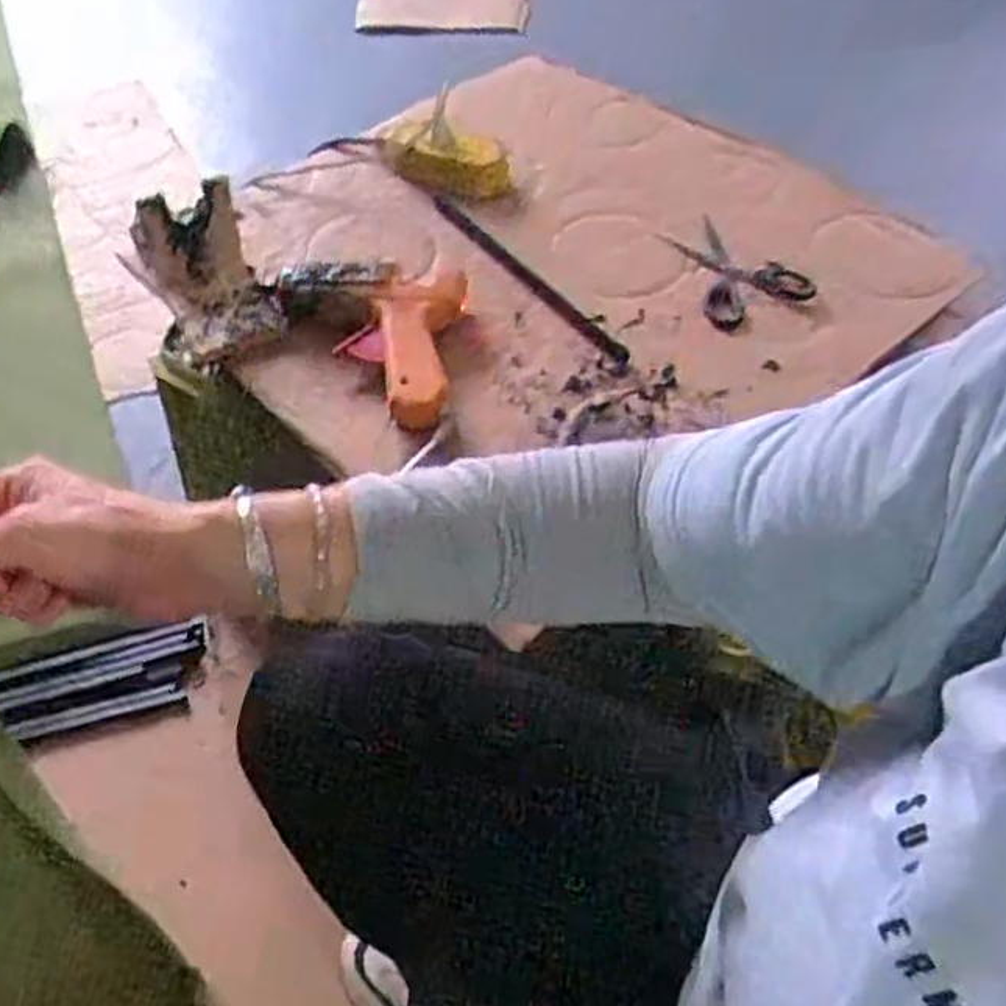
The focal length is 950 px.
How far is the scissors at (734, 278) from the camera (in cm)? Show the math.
Edge pixels: (661, 235), (816, 295)
Actual size across the line of sight: about 14.0 cm
Size in pixels = sqrt((816 - 661)^2 + (295 - 235)^2) = 166 px
Distance from the camera = focal length * actual size / size in pixels = 950 * 14.0 / 166 = 80.1 cm
